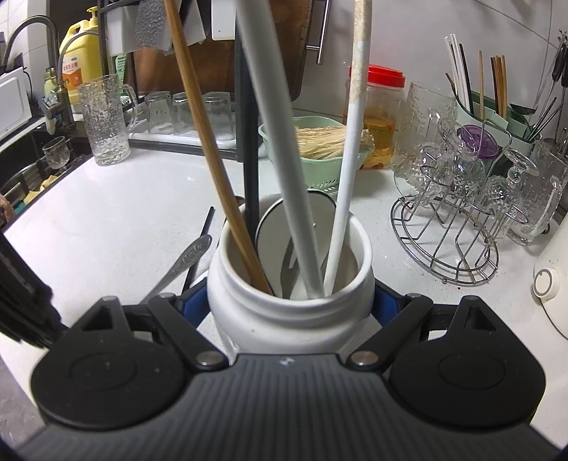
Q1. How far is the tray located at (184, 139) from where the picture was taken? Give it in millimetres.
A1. That's 414 millimetres.

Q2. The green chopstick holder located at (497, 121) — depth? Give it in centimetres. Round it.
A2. 30 centimetres.

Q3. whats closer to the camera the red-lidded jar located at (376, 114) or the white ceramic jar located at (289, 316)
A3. The white ceramic jar, I think.

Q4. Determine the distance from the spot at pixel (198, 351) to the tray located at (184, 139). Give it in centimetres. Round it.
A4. Somewhere around 42 centimetres.

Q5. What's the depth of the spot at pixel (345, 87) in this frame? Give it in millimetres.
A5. 443 millimetres or so.

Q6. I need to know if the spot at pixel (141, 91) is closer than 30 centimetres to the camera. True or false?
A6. False.

